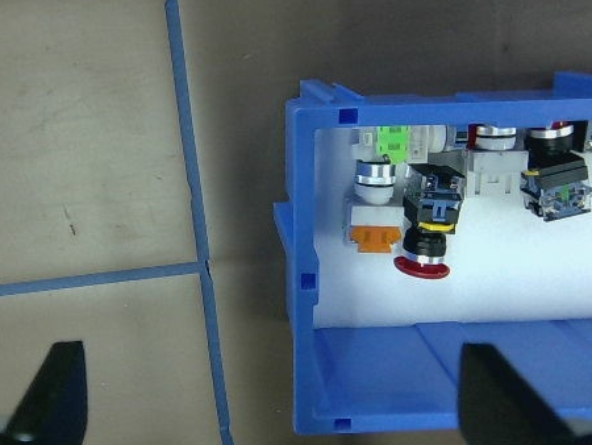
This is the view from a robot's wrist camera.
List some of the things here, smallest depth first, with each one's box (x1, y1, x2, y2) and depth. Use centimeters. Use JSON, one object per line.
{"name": "green plastic part", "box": [376, 126, 409, 163], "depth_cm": 40.9}
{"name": "orange plastic part", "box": [350, 226, 403, 253], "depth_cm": 42.3}

